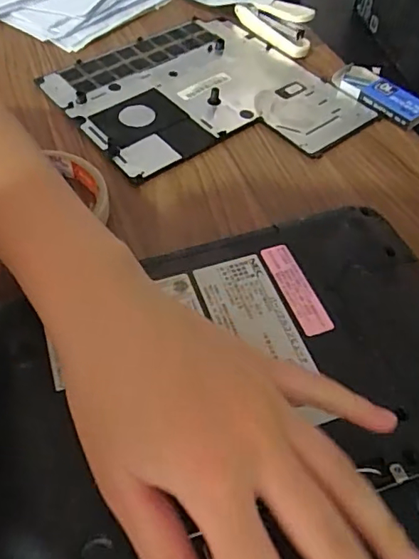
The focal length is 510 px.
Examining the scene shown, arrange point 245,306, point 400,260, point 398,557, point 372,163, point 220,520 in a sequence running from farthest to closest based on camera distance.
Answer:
1. point 372,163
2. point 400,260
3. point 245,306
4. point 398,557
5. point 220,520

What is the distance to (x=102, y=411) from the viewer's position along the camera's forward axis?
0.619 ft

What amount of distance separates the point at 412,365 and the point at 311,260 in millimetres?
74

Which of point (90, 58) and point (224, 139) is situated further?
point (90, 58)

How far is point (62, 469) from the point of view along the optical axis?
22.7cm

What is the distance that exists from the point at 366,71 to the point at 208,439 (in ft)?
1.268

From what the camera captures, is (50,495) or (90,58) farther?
(90,58)

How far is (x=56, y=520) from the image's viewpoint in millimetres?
219

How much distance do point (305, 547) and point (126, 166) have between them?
0.886 feet

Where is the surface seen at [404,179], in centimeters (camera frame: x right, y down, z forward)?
(14.6, -7.7, 38.8)

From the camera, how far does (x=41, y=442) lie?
0.768ft

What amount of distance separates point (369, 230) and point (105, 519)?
0.211 meters

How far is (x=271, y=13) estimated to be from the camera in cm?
45.8

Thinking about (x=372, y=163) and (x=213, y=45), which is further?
(x=213, y=45)

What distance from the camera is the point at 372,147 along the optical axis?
1.329 feet

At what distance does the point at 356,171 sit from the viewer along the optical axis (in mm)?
390

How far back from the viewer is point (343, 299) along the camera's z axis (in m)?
0.286

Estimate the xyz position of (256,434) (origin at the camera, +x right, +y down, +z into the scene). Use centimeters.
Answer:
(1.6, 5.2, 18.5)

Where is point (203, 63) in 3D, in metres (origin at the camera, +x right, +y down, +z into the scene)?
(-0.005, -0.203, 0.453)

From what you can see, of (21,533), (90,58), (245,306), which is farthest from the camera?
(90,58)

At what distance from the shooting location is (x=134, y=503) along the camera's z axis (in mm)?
188

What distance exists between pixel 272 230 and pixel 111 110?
0.188 metres

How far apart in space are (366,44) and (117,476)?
0.493 m
